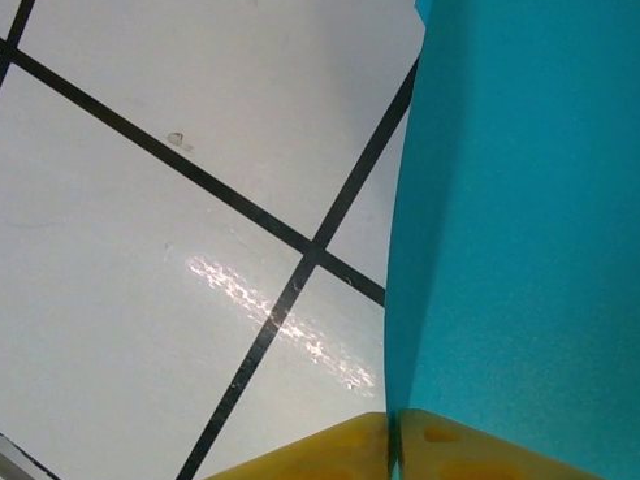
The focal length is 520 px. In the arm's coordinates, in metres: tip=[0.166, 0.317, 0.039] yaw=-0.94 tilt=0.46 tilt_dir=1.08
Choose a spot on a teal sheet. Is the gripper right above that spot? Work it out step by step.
Teal sheet: at (595, 268)
Spot straight below the gripper: (416, 391)
Offset right in the picture ≈ 0.038 m
Offset up in the picture ≈ 0.029 m
Picture right, in the arm's axes = (cos(yaw), sin(yaw)) = (cos(-0.94), sin(-0.94)) = (0.590, -0.808)
Picture up, in the arm's axes = (-sin(yaw), cos(yaw)) = (0.808, 0.590)
Move = offset right * picture right + offset up * picture up = 0.038 * (0.590, -0.808) + 0.029 * (0.808, 0.590) = (0.046, -0.014) m
New position = tip + move = (0.166, 0.317) + (0.046, -0.014) = (0.212, 0.303) m
Length of the move = sqrt(0.046^2 + (-0.014)^2) = 0.048 m
Lined up (within 0.02 m)? 0.048 >= 0.02, so no
